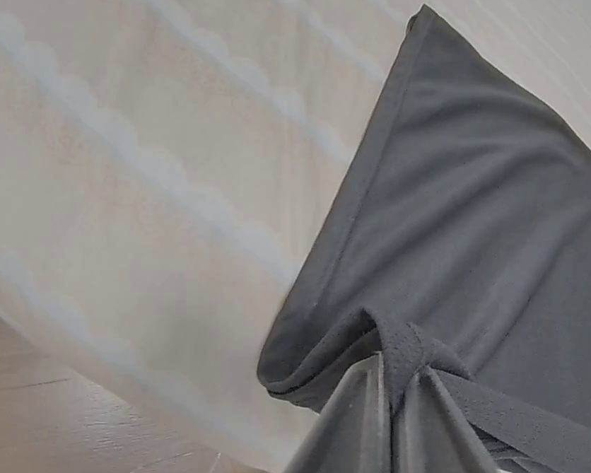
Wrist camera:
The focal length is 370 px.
1. Depth to the surface at [548, 346], please. [mm] Reply in plain English.
Along the camera's viewing axis, the surface at [548, 346] is 211 mm out.
2. Estimate the real-world distance between the surface at [548, 346] and the surface at [459, 14]. [mm] Reply in plain English.
The Euclidean distance from the surface at [548, 346] to the surface at [459, 14] measures 332 mm.
3. Tell me the distance from the viewpoint to the surface at [513, 221]. [mm] Reply in plain English.
The estimated depth of the surface at [513, 221] from the camera is 240 mm.
4. What is the depth value of the surface at [469, 19], in mm? Reply in plain English.
The surface at [469, 19] has a depth from the camera of 320 mm.
5. What's the depth to the surface at [459, 14], in mm? Reply in plain English.
Looking through the camera, the surface at [459, 14] is about 314 mm away.
6. quick q: the surface at [335, 154] farther from cam than the surface at [54, 143]?
yes
7. Is the camera more than 660 mm away from the surface at [541, 109]?
no
